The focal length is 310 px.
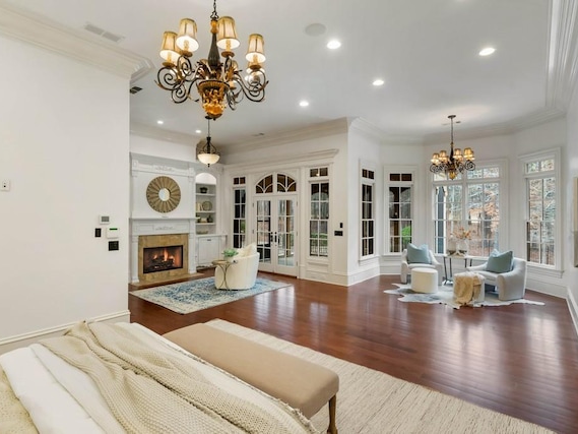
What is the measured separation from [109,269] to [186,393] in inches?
109

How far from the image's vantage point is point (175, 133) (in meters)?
7.36

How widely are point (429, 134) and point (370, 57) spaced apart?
4.25m

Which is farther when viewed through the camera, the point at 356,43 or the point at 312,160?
the point at 312,160

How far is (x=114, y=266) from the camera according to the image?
363cm

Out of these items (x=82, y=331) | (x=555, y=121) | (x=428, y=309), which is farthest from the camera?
(x=555, y=121)

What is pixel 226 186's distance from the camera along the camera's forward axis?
8.63 metres

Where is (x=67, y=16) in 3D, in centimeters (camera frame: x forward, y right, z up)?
(295, -214, 193)

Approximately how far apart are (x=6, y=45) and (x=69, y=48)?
524 millimetres

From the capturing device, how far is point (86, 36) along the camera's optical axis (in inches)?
127

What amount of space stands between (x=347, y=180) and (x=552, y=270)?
395 centimetres

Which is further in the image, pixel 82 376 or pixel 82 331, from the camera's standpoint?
pixel 82 331

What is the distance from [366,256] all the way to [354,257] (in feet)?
1.87

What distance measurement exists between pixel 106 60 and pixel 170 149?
3.93 metres

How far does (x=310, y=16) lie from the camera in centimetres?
307

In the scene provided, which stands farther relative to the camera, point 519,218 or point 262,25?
point 519,218

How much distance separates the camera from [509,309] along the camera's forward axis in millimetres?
4879

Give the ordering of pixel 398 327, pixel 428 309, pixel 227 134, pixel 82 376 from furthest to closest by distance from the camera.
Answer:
pixel 227 134, pixel 428 309, pixel 398 327, pixel 82 376

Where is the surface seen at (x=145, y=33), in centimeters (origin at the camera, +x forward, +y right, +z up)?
(329, -153, 196)

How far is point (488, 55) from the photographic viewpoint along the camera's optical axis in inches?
152

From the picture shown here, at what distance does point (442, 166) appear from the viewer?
20.4 ft

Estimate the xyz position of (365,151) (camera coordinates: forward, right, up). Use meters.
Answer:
(6.97, 1.67, 1.43)

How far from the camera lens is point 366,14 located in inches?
120
